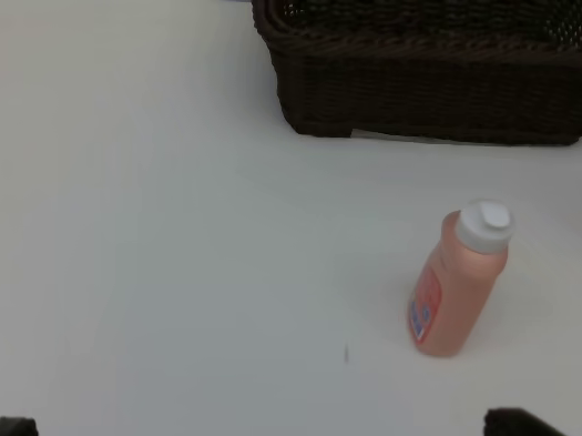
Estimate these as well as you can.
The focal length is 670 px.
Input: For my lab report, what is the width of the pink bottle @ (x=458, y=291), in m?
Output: It measures about 0.039 m.
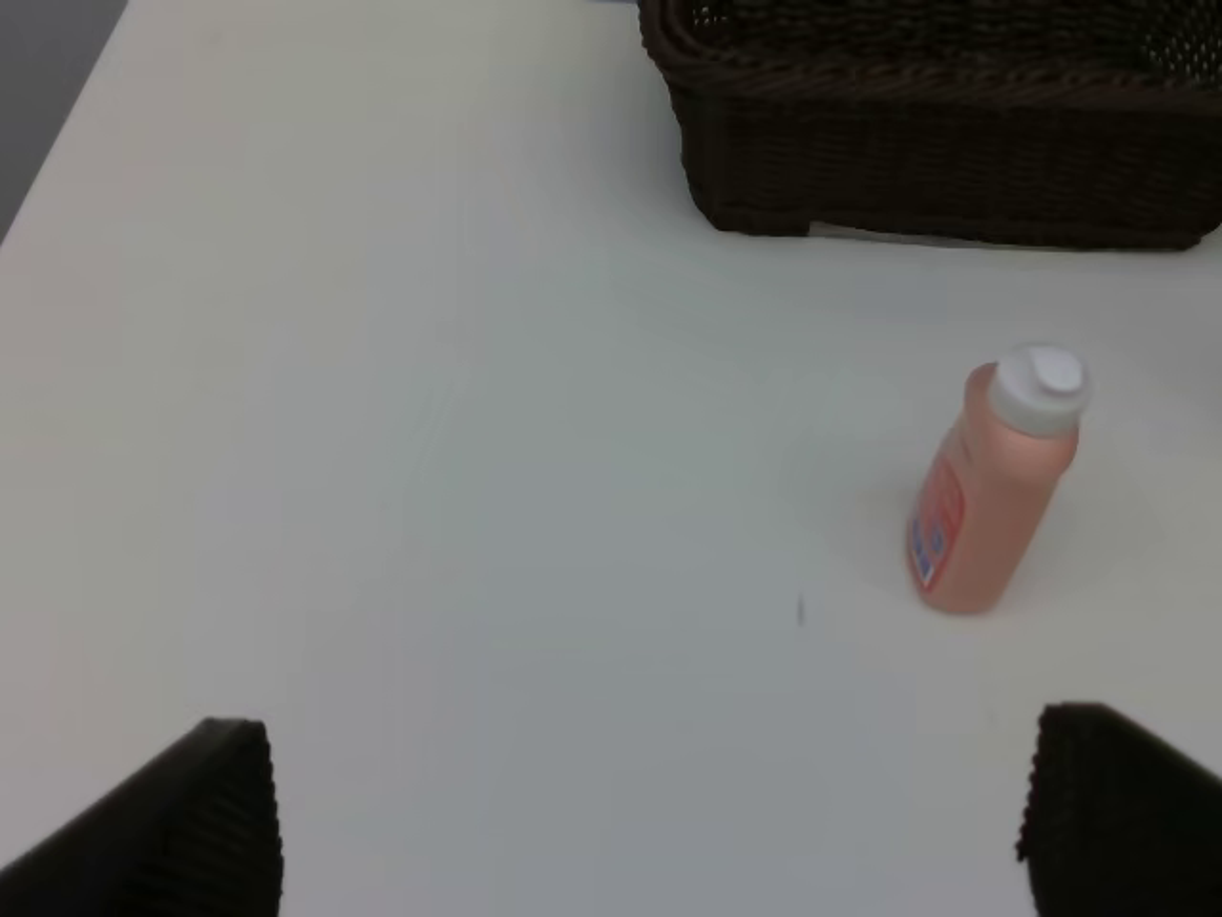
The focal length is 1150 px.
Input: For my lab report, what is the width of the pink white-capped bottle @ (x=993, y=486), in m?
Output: It measures about 0.038 m.
